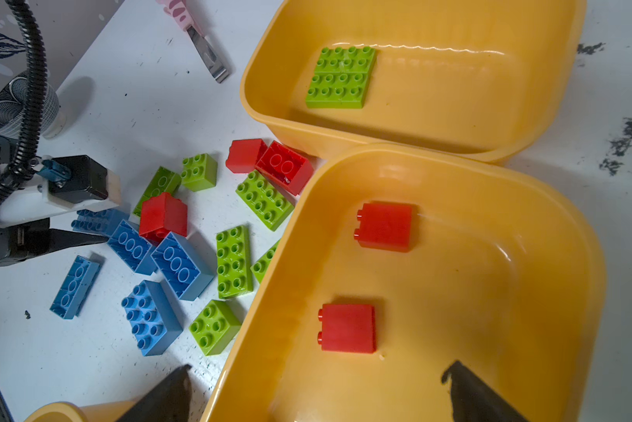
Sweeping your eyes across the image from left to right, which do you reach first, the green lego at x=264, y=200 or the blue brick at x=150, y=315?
the blue brick
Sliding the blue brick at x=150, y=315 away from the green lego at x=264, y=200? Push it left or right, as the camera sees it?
left
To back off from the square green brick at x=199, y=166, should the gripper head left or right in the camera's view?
right
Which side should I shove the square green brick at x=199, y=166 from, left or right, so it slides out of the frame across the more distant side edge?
left
